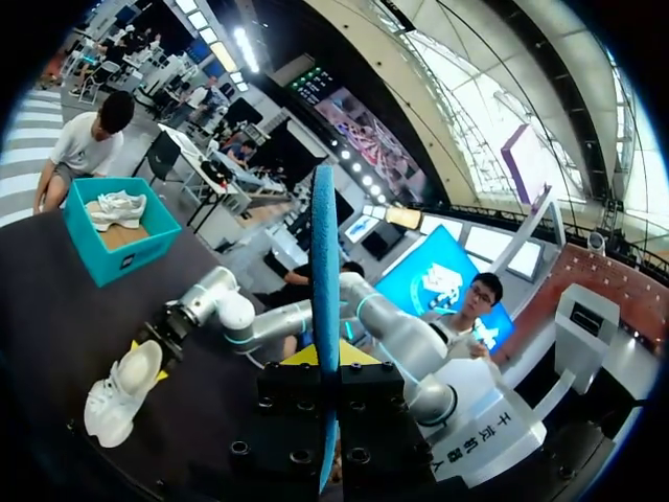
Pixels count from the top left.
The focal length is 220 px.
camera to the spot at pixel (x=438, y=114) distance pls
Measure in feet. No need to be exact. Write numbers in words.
Fourteen feet.
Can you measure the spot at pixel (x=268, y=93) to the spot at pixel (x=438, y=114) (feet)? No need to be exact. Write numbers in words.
Seventeen feet.
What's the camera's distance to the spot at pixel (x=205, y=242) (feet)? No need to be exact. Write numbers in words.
Eight feet.
